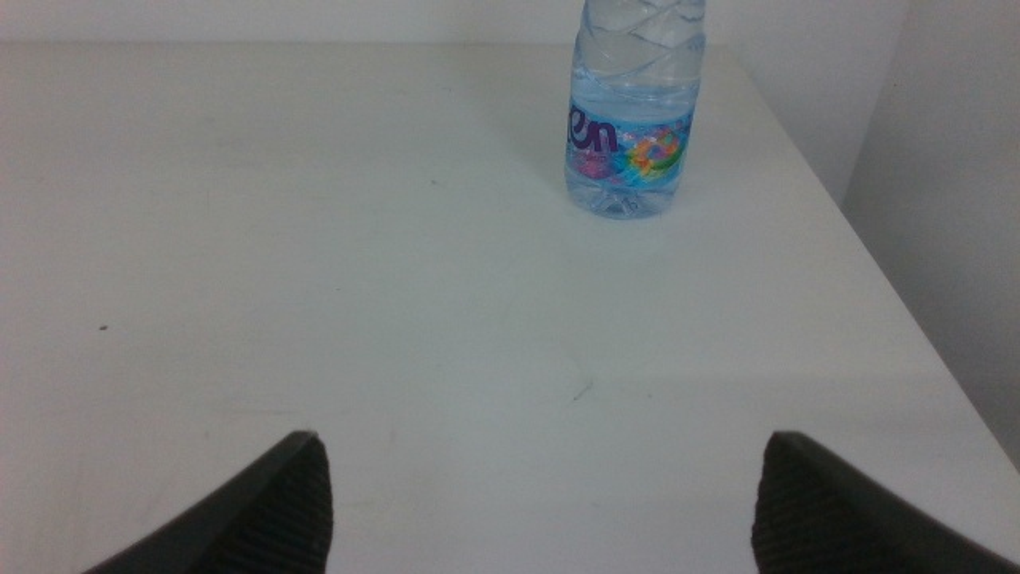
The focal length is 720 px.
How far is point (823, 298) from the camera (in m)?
0.350
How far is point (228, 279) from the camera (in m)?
0.353
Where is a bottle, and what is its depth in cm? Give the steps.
Position in the image: (639, 47)
Opposite edges: (571, 102), (692, 111)
Span in pixels = √((692 − 571)² + (111 − 102)²) = 121 px
Actual span ≈ 6.0 cm
Depth = focal length × actual span ÷ span in pixels = 720 × 6.0 ÷ 121 = 35.7 cm
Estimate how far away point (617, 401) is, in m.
0.296
